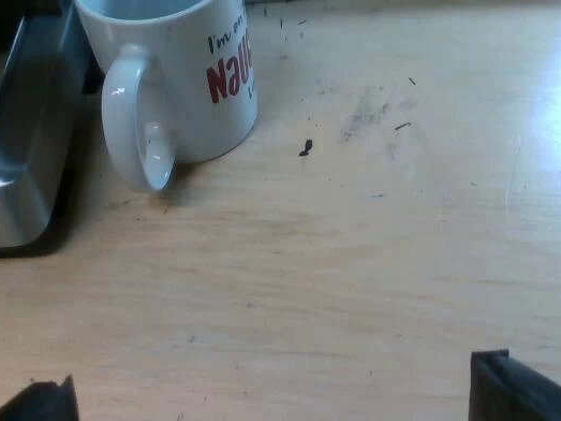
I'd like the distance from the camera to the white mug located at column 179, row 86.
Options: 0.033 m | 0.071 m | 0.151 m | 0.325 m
0.325 m
